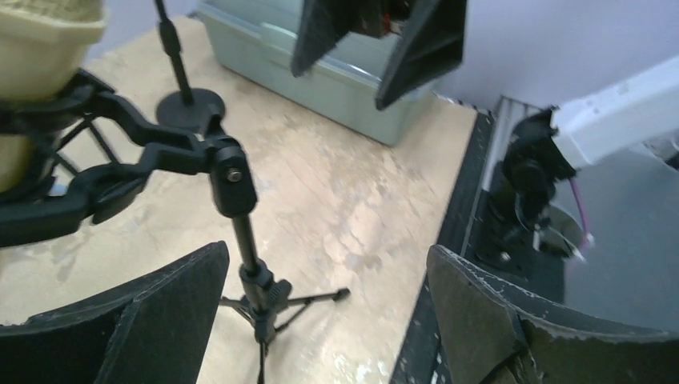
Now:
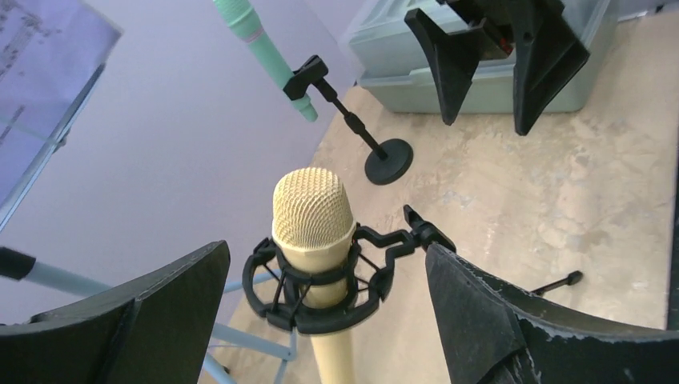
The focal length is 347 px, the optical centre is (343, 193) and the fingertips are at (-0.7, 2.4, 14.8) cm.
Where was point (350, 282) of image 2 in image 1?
[38, 150]
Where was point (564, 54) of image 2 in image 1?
[448, 43]
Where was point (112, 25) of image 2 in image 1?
out of view
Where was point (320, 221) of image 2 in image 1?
out of view
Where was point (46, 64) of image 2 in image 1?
out of view
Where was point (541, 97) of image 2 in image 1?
[411, 78]
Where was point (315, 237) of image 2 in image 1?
out of view
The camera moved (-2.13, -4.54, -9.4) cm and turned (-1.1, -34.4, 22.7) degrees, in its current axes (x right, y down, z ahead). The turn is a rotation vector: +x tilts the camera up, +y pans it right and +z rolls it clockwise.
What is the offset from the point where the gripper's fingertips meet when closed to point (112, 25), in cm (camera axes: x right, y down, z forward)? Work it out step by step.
Same point in image 1: out of view, so can't triangulate
Depth ≈ 24.1 cm
Right of the camera ≈ -16.3 cm
Down from the camera ≈ -11.9 cm
From the fingertips = (right, down, depth) − fingertips = (-16.3, -11.9, 24.1) − (-0.7, 2.4, 14.8) = (-15.6, -14.3, 9.3) cm
Between the fingers? no
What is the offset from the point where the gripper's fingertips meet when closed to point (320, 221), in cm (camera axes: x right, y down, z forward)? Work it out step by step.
Same point in image 1: out of view, so can't triangulate
Depth ≈ 18.8 cm
Right of the camera = (x − centre x) × depth / focal length = (320 − 343) × 18.8 / 347 = -1.2 cm
Down from the camera = (y − centre y) × depth / focal length = (221 − 193) × 18.8 / 347 = 1.5 cm
From the fingertips = (right, down, depth) − fingertips = (-1.2, 1.5, 18.8) − (-0.7, 2.4, 14.8) = (-0.5, -0.9, 4.0) cm
Between the fingers? no
